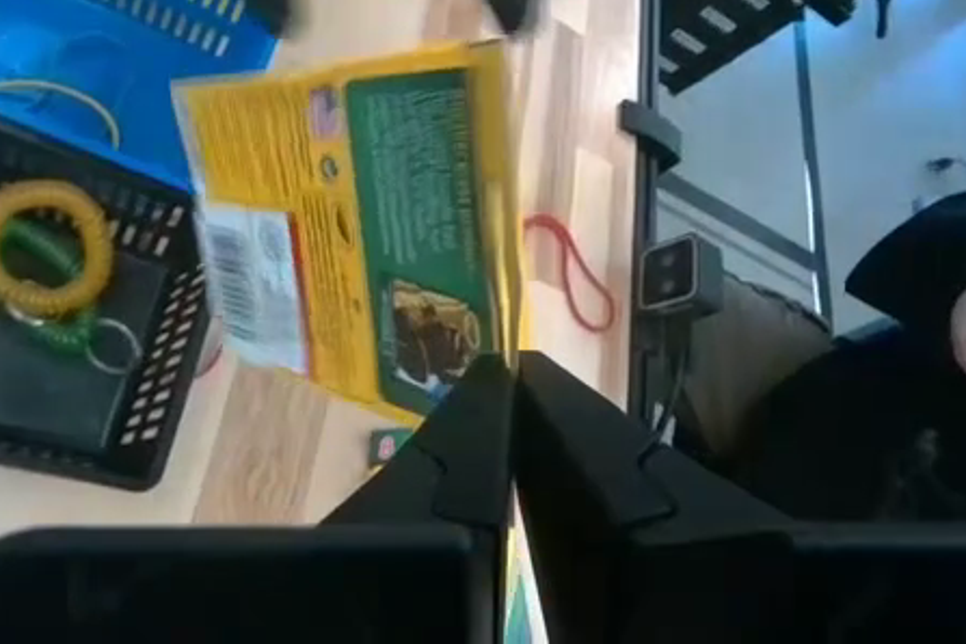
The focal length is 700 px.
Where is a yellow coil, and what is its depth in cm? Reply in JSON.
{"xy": [42, 193], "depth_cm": 26.0}
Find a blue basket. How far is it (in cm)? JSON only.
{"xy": [98, 9], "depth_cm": 33.4}
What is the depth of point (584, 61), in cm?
51.5
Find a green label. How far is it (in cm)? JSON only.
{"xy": [407, 111], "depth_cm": 11.4}
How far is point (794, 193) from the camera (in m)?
2.231
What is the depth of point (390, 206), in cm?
12.3
